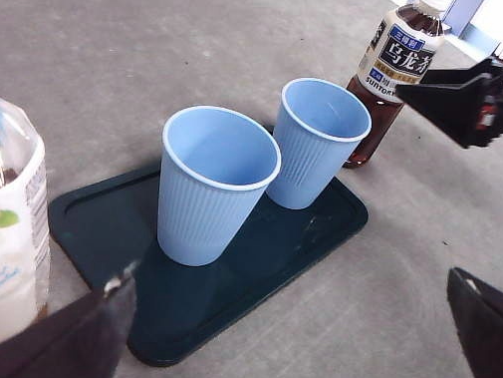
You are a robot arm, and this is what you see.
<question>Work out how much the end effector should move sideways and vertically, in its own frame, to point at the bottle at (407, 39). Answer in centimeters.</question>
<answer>Move the gripper 10.6 cm right and 4.2 cm up.</answer>
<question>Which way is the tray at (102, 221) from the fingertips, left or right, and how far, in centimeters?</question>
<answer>Should be 15.7 cm left.</answer>
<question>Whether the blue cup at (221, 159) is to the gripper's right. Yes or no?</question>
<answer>No.</answer>
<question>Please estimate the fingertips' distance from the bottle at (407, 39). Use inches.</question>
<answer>I estimate 13.8 in.</answer>
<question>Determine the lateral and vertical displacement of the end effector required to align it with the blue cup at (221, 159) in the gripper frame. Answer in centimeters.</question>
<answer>You'd move 6.0 cm left and 4.8 cm down.</answer>
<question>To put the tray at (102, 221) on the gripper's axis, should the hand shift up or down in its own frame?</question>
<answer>In the end effector's frame, pointing straight at the tray at (102, 221) requires the gripper to move down.</answer>
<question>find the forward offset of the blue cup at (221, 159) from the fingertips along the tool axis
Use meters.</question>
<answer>About 0.251 m, forward only.</answer>
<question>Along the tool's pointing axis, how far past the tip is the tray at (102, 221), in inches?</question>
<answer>Approx. 9.1 in.</answer>
